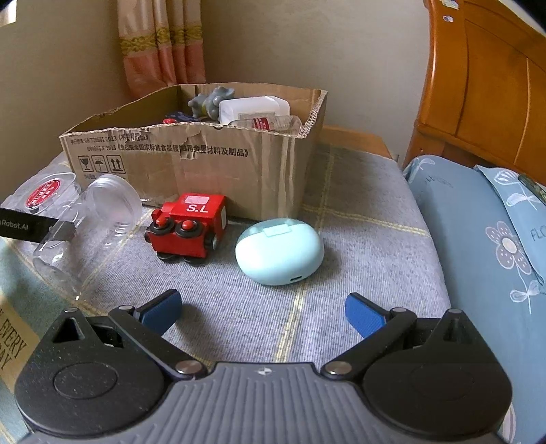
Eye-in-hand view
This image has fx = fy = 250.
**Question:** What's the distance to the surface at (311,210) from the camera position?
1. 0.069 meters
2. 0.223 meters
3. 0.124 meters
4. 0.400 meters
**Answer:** 2

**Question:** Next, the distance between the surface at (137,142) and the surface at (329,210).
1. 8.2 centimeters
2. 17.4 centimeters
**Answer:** 2

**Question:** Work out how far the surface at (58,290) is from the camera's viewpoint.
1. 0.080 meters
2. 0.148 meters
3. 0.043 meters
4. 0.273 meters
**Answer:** 2

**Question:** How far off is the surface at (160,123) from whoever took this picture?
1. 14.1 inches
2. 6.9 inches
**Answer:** 1

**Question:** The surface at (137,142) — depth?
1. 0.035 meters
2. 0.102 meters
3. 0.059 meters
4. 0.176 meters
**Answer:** 4

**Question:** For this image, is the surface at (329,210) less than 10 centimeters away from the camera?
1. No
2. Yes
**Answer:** 1

